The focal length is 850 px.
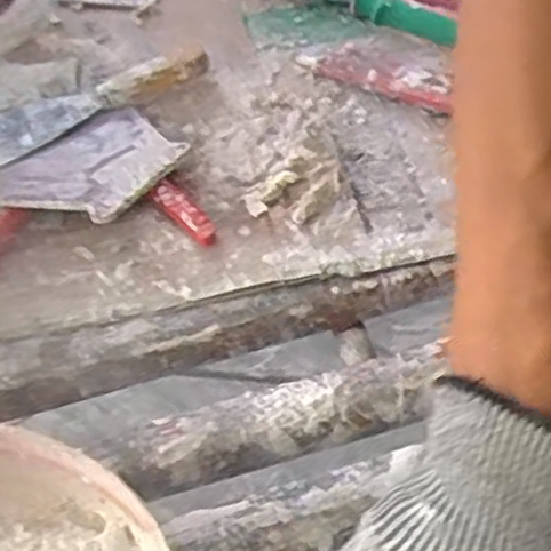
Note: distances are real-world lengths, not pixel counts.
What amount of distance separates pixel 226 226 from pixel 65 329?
11.3cm

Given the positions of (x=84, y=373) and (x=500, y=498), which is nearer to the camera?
(x=500, y=498)

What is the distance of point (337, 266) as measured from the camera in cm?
50.4

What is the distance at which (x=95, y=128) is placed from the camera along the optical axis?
555mm

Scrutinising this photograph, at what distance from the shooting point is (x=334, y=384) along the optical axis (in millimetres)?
475

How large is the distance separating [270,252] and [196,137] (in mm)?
108

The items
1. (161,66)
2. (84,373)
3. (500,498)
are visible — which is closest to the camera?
(500,498)

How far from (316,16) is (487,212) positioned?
1.157 feet

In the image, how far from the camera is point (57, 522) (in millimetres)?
412

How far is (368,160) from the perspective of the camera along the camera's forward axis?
55.5 centimetres

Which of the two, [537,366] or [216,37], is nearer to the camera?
[537,366]

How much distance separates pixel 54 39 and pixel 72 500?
1.139 ft

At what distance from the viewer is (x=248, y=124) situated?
57.4 centimetres

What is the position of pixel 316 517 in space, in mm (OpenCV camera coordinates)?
(21, 125, 439)

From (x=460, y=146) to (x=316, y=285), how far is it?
6.74 inches

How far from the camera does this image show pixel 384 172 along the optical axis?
21.62 inches

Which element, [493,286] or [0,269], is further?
[0,269]

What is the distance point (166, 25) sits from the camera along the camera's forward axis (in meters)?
0.61

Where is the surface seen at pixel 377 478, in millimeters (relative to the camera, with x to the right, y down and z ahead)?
(55, 108, 450)

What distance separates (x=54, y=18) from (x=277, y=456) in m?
0.36

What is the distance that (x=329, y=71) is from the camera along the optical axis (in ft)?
1.96

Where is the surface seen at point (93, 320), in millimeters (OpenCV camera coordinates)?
(-105, 26, 495)

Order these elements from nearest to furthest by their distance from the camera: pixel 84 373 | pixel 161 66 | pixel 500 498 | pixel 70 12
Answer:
pixel 500 498 → pixel 84 373 → pixel 161 66 → pixel 70 12
